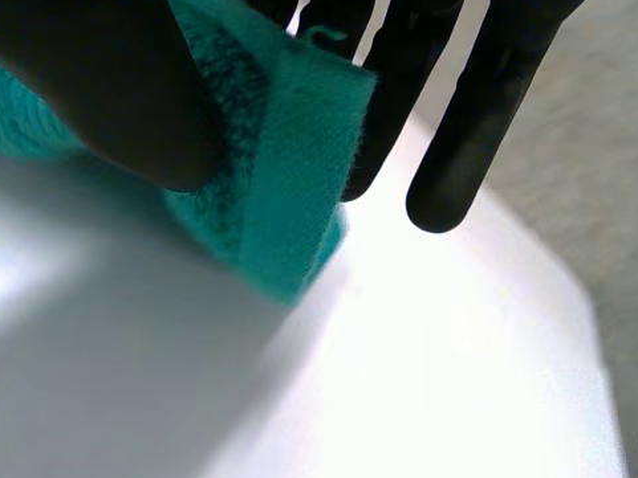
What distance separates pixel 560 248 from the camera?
25.60 inches

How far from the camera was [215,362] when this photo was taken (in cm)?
21.3

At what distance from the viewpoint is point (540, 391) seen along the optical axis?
38.6 centimetres

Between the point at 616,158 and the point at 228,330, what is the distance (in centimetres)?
53.0

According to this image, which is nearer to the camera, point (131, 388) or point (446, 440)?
point (131, 388)

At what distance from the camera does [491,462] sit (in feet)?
0.964

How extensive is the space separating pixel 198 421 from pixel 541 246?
55.2 cm

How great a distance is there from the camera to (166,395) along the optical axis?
0.189 metres

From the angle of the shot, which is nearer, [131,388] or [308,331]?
[131,388]

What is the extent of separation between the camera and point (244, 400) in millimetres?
211

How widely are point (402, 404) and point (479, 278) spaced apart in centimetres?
20.0

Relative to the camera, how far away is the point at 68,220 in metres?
0.207

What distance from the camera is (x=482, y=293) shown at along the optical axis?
43.1 cm

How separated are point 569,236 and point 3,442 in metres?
0.631

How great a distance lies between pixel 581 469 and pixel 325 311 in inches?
8.27

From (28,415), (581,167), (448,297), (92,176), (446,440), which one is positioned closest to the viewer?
(28,415)

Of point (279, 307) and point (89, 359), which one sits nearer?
point (89, 359)

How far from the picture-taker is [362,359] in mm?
276

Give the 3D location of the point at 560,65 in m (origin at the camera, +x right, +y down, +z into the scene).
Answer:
(0.260, -0.188, 0.576)

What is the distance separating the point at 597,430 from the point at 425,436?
0.676 ft

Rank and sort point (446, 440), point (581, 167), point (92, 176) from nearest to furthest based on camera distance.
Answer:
point (92, 176) → point (446, 440) → point (581, 167)

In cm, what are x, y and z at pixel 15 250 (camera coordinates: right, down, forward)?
(-11.1, 0.5, 18.3)

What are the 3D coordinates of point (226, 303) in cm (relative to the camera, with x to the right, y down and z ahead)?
(-4.2, 2.9, 23.7)
